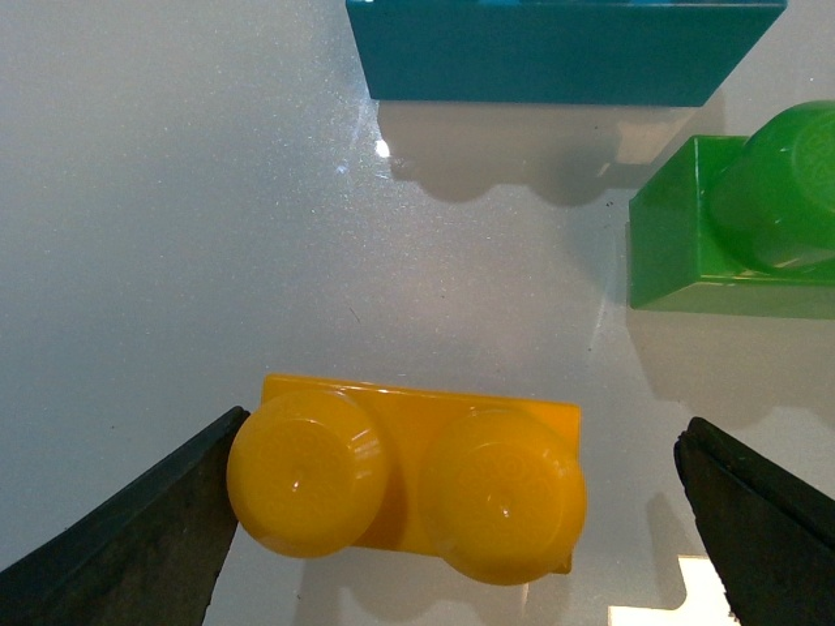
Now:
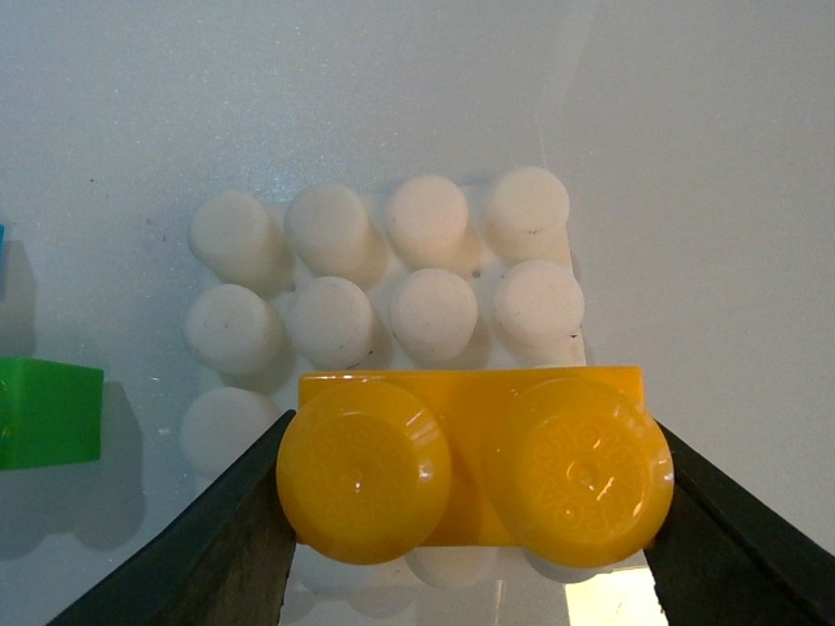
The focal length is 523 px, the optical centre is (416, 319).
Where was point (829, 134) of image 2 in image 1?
out of view
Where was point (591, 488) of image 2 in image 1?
moved
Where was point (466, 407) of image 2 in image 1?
moved
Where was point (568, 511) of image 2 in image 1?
moved
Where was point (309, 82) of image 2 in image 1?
out of view
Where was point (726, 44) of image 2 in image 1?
out of view
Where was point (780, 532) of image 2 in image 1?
on the gripper
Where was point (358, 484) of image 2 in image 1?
moved
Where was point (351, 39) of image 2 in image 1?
out of view
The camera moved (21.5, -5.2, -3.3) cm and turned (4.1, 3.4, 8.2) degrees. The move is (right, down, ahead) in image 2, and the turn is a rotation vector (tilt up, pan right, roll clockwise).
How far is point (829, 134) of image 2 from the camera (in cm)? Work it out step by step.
Same point in image 1: out of view, so can't triangulate
Depth ≈ 18.9 cm
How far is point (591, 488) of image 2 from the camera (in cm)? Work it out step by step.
Same point in image 1: it moved, so can't triangulate
Depth ≈ 7.0 cm
